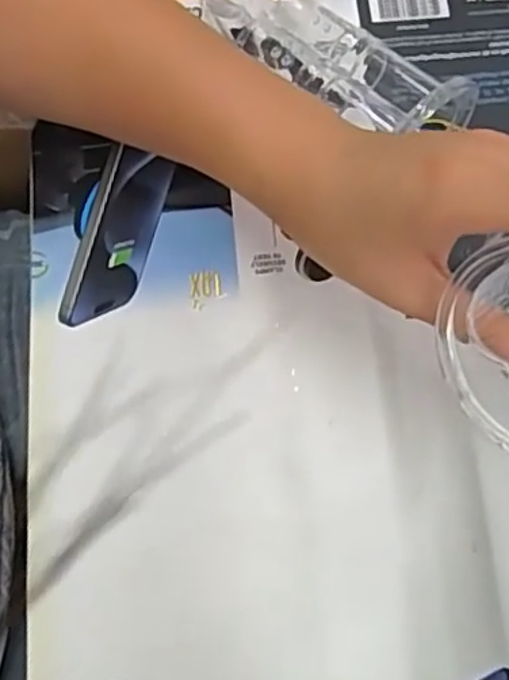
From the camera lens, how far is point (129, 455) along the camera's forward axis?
0.350 metres

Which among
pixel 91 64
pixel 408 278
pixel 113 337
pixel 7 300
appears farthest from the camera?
pixel 7 300

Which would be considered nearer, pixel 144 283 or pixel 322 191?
pixel 322 191

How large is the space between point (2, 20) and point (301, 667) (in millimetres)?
299

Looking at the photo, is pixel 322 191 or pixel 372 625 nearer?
pixel 322 191

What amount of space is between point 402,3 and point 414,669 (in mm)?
320

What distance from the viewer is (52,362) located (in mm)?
352

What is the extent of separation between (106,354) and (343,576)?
142 millimetres

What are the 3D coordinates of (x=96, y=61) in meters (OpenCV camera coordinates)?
(-0.068, -0.120, 0.318)

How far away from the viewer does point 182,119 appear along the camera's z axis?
29.9 cm

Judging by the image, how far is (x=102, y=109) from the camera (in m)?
0.331

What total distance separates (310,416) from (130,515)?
0.090m

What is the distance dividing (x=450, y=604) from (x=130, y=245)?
0.214 meters

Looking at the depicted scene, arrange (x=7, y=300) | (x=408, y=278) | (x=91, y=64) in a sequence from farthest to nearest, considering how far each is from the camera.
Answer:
(x=7, y=300)
(x=91, y=64)
(x=408, y=278)

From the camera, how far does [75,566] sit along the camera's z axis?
342mm

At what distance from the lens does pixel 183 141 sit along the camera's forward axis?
308mm

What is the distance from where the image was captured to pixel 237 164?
287 millimetres

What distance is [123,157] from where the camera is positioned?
366mm

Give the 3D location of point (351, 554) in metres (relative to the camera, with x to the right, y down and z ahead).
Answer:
(0.042, 0.091, 0.338)

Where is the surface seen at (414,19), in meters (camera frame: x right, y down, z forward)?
(0.086, -0.171, 0.386)

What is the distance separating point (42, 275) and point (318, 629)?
0.199m

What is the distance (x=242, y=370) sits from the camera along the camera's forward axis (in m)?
0.352
